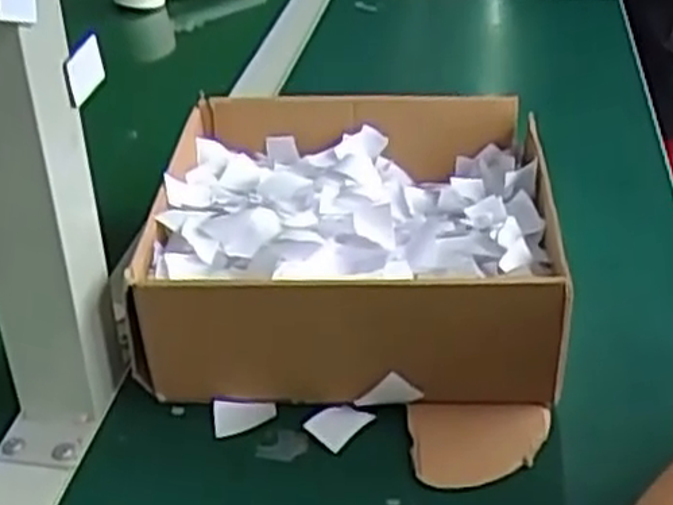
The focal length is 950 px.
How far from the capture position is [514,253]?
462 mm

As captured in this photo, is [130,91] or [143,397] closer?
[143,397]

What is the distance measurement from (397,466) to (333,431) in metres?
0.035

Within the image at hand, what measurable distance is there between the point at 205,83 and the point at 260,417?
0.758 meters

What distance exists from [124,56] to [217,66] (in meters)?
0.116

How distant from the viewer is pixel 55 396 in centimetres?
44.8

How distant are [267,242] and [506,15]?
64.1cm

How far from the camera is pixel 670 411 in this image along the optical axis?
453 millimetres

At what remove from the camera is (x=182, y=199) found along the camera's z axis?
0.505 metres

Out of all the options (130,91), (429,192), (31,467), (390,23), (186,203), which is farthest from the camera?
(130,91)

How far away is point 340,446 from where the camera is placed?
439 mm

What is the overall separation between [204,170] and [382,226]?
4.74 inches

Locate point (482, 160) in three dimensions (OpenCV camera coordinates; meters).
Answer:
(0.088, -0.056, 0.579)

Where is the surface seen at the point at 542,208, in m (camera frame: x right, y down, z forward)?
(0.111, -0.024, 0.517)

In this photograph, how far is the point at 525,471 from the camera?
428 mm

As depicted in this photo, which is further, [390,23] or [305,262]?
[390,23]

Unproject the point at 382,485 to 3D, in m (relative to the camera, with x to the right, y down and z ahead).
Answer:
(0.020, 0.103, 0.421)

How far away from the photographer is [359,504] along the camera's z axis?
0.416 meters

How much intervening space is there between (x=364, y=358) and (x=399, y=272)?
0.051 meters

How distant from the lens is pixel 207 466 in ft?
1.425

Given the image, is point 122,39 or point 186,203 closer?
point 186,203

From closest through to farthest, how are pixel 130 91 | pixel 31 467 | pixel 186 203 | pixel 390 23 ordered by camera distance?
pixel 31 467 → pixel 186 203 → pixel 390 23 → pixel 130 91

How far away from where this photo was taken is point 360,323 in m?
0.430
